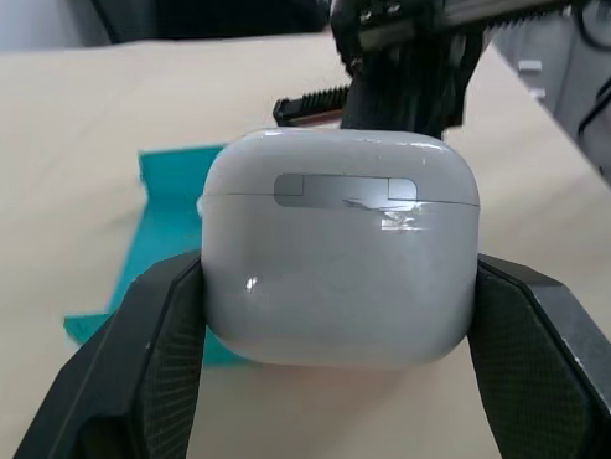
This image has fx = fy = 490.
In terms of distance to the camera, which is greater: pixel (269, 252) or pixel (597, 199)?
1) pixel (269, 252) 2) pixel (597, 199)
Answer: 2)
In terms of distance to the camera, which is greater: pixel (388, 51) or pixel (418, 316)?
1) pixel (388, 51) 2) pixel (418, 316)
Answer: 1)
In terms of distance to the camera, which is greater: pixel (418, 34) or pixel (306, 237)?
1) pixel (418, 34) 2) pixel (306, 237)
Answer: 1)
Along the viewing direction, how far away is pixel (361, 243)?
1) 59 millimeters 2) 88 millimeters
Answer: 2)
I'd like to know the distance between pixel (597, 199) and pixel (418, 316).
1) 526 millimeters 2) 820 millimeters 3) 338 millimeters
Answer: 3)
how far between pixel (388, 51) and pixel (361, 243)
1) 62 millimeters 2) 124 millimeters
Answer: 2)
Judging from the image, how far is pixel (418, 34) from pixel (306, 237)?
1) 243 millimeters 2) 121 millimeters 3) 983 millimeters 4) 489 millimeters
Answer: 2)
